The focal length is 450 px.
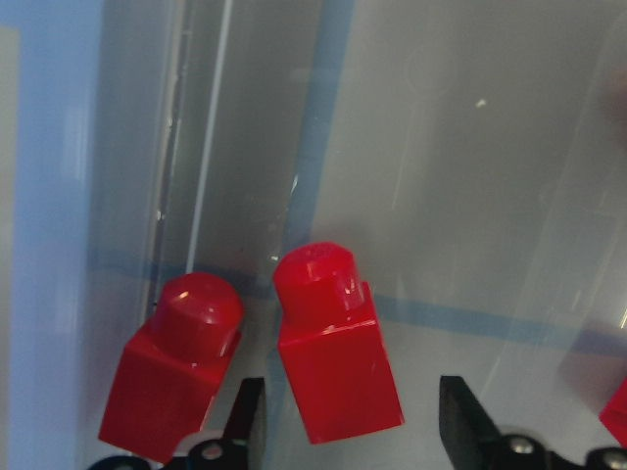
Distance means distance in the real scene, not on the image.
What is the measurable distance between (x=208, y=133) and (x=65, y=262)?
0.236ft

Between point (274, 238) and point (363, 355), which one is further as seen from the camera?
point (274, 238)

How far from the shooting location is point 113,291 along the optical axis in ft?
0.562

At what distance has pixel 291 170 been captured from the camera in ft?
0.537

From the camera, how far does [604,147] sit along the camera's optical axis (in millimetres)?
161

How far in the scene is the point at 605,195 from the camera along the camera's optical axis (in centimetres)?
16.6

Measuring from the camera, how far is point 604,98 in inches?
6.13

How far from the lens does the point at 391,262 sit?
17.4cm

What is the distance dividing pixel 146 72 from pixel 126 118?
0.017 metres

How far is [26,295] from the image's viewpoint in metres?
0.171

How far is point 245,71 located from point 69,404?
15.1cm

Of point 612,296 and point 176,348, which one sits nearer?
point 176,348

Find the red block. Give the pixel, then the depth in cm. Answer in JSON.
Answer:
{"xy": [337, 366], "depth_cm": 13.8}

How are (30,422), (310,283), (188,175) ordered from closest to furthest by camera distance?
(310,283) < (188,175) < (30,422)

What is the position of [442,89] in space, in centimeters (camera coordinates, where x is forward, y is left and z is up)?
(15.5, -4.2, 4.9)

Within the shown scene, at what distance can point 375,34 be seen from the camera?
0.492 feet

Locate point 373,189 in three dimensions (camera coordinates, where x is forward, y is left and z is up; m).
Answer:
(0.166, -0.020, 0.016)

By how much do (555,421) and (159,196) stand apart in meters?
0.190
